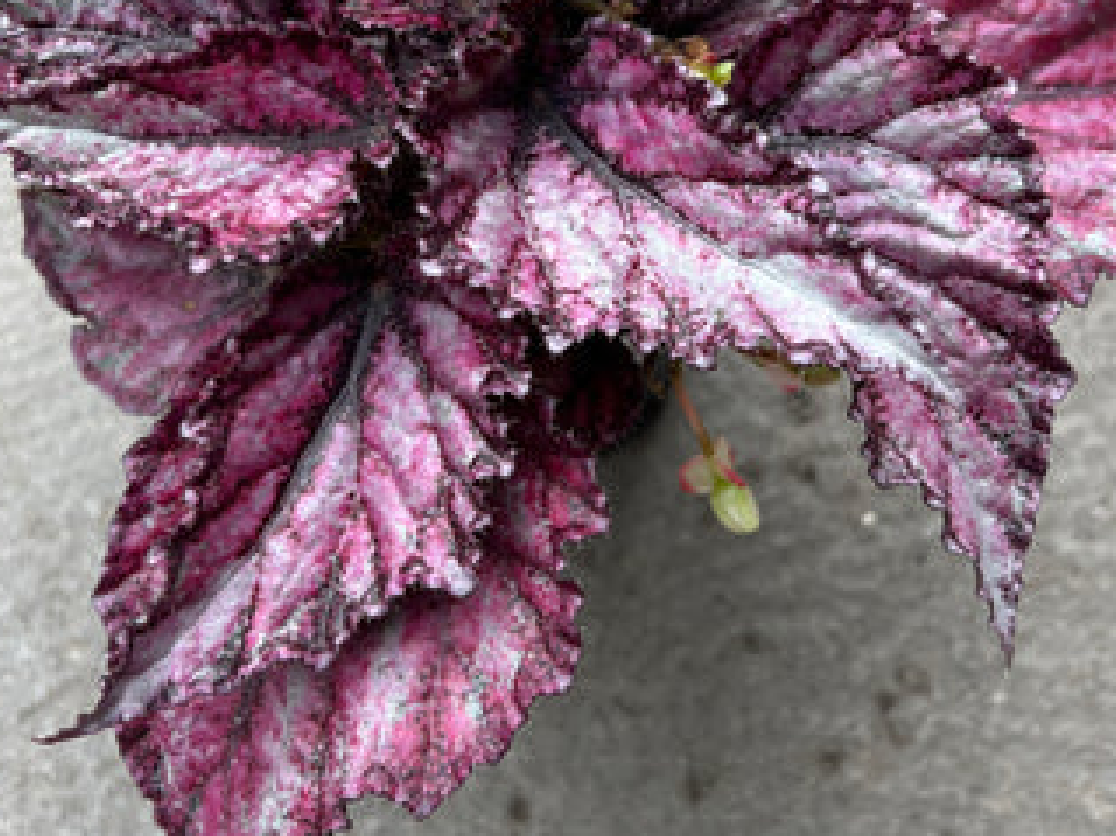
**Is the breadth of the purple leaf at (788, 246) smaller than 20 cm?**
yes

